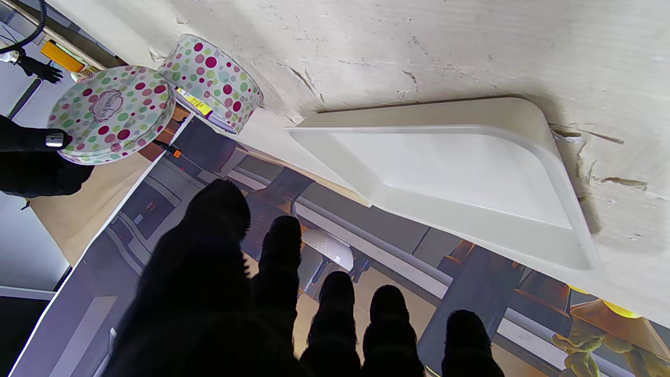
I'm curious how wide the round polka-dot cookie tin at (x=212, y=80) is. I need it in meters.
About 0.066 meters
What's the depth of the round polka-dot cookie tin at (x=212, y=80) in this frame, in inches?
About 14.2 inches
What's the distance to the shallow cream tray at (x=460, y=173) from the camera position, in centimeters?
About 29.9 centimeters
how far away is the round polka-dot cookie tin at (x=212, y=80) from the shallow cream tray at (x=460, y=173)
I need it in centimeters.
About 31.6 centimeters
